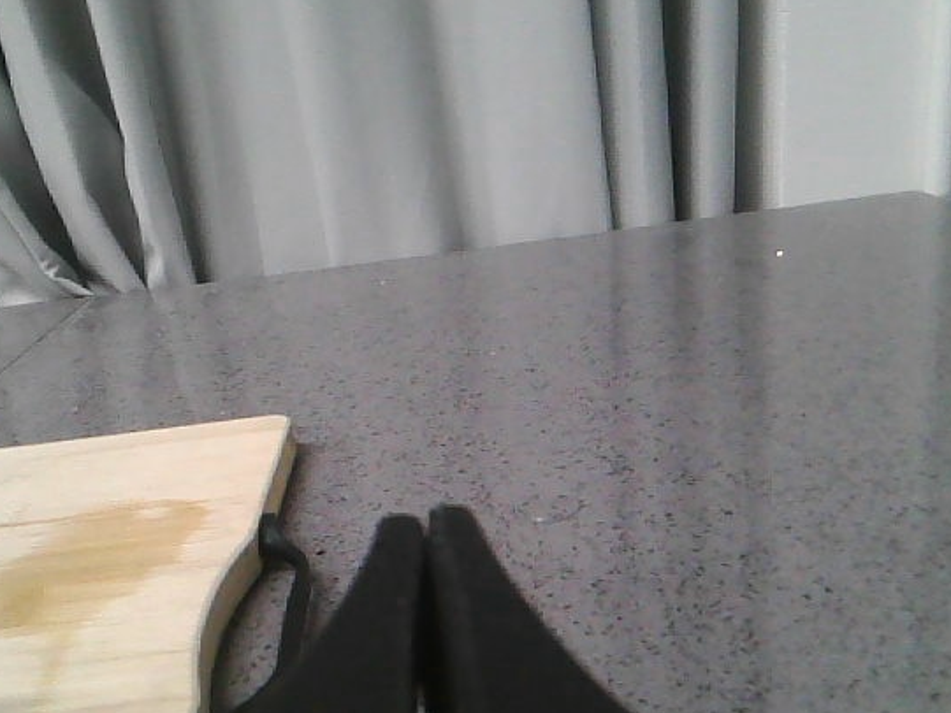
Relative to the jaws, the side-to-side position of the brown stain is 11.5 cm to the left.
The fingertips would draw level with the brown stain after a forward move of 16.2 cm.
